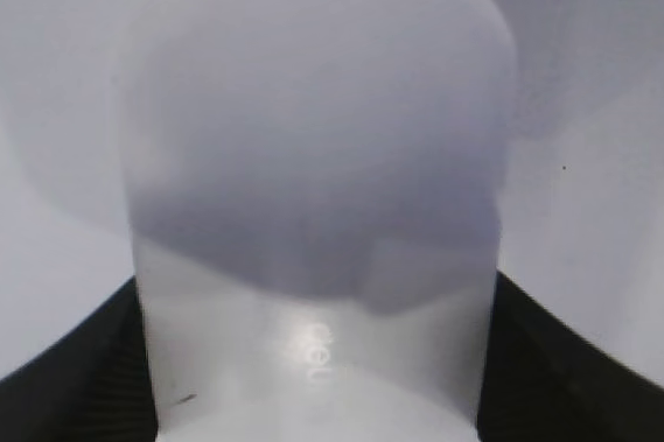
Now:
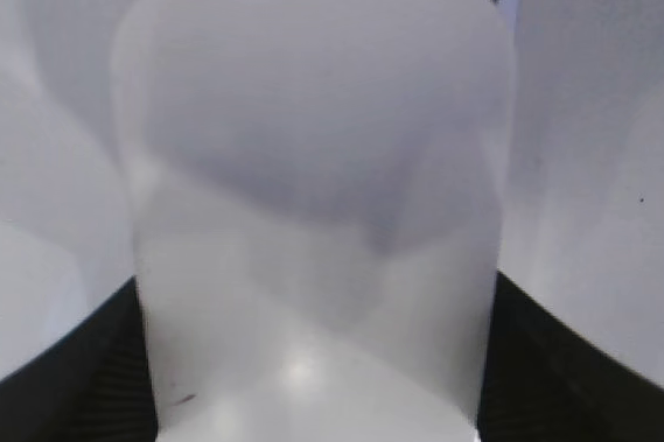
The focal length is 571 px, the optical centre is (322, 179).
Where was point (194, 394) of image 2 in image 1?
moved
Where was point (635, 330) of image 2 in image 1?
[570, 281]
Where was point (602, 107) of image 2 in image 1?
[526, 99]
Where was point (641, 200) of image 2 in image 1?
[562, 170]
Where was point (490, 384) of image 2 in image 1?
on the gripper
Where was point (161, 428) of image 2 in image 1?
moved
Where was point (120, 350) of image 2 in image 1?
on the gripper
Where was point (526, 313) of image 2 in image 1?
on the gripper
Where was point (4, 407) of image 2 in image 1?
on the gripper
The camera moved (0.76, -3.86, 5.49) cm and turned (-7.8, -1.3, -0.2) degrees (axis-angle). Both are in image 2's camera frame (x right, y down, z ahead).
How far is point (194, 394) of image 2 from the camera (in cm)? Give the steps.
Match in image 1: it moved, so can't triangulate
Depth ≈ 10.3 cm
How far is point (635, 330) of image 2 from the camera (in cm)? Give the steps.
Match in image 1: (570, 281)
Lens distortion: small
With the camera's turn undone = (570, 281) rotated by (7.8, 1.3, 0.2) degrees = (581, 204)
Disparity in y = 204 - 330 = -126 px
Pixels from centre = 204 - 179 = 25 px
Depth = (focal length * move down - pixels from centre * move ahead) / disparity = (571 * (-3.86) - 25 * 5.49) / (-126) = (-2204.06 - 137.25) / (-126) = -2341.31 / (-126) = 18.6 cm
